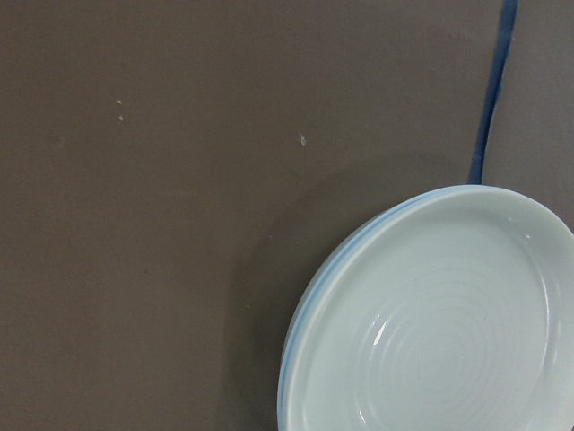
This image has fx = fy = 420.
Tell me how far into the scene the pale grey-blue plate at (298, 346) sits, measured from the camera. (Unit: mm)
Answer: roughly 181 mm
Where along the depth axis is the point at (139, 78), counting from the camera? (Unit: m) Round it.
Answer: roughly 0.16 m
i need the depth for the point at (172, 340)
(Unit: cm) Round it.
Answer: roughly 18 cm
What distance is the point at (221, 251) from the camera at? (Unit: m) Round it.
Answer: roughly 0.18 m
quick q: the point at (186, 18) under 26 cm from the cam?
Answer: yes
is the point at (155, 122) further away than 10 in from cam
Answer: no
